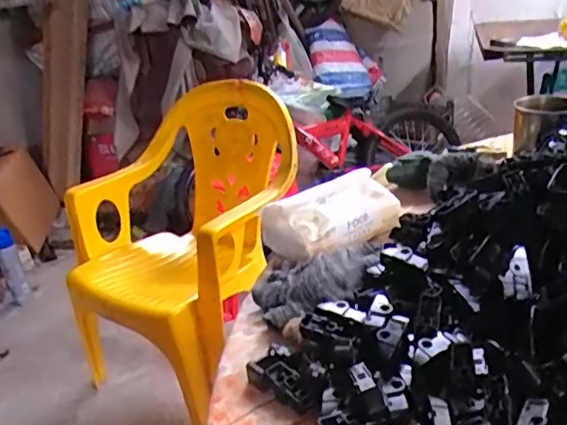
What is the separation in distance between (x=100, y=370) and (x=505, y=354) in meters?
1.336

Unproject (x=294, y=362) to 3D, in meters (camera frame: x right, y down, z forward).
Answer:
(0.009, 0.117, 0.432)

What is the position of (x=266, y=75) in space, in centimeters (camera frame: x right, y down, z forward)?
(-6.7, -56.3, 228.2)

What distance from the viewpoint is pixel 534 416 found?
32.9cm

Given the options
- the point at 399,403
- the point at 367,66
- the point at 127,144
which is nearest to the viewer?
the point at 399,403

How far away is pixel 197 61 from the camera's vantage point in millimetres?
2429

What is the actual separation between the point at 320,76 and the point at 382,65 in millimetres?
341

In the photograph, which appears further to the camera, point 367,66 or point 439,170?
point 367,66

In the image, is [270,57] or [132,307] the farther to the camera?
[270,57]

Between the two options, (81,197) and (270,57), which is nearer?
(81,197)

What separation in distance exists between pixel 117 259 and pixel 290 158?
0.512m

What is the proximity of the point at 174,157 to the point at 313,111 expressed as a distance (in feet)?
1.932

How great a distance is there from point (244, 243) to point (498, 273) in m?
1.007

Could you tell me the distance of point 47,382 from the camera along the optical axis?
1.588 m

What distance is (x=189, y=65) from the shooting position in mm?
2444

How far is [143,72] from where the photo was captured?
2.522m

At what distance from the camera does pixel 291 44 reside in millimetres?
2593

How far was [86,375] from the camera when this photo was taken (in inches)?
62.98

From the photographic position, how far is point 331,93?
2431mm

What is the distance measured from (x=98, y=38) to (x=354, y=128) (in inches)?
42.42

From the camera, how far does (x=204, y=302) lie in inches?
49.18

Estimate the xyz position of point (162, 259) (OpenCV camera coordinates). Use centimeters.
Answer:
(-31.4, 12.2, 147.8)

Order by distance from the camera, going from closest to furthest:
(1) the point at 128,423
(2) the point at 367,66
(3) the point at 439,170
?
(3) the point at 439,170, (1) the point at 128,423, (2) the point at 367,66
